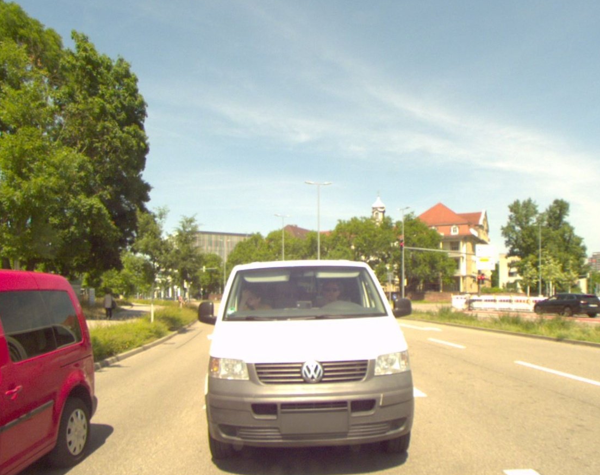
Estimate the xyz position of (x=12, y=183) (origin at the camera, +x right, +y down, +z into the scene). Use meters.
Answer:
(-5.22, -0.94, 9.04)

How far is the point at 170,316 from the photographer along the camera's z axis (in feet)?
77.1

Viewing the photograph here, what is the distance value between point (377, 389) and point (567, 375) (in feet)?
22.7

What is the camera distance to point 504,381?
8783 mm

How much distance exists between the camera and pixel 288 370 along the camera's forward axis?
3.91 metres

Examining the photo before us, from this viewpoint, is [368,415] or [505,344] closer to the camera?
[368,415]

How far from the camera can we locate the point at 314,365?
13.0ft

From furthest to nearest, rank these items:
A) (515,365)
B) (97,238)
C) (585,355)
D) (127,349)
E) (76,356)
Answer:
(97,238)
(127,349)
(585,355)
(515,365)
(76,356)

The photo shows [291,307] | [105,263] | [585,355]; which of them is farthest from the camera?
[105,263]

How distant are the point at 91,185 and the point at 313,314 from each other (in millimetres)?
25470

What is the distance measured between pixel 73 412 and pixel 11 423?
122cm

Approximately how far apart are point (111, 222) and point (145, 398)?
22003 millimetres

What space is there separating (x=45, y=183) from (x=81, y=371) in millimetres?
5522

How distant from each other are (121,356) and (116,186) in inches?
768

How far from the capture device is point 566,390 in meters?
7.83

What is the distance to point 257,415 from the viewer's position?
3.68 meters

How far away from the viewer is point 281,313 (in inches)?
233

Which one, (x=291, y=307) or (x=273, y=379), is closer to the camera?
(x=273, y=379)

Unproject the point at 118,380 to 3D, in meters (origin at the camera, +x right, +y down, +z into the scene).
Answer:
(-3.78, 2.95, 9.85)

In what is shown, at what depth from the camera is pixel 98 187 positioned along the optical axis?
30.6 meters

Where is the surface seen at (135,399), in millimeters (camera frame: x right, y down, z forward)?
(-2765, 2696, 7899)

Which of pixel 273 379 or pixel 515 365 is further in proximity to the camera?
pixel 515 365

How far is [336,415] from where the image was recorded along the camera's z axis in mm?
3666
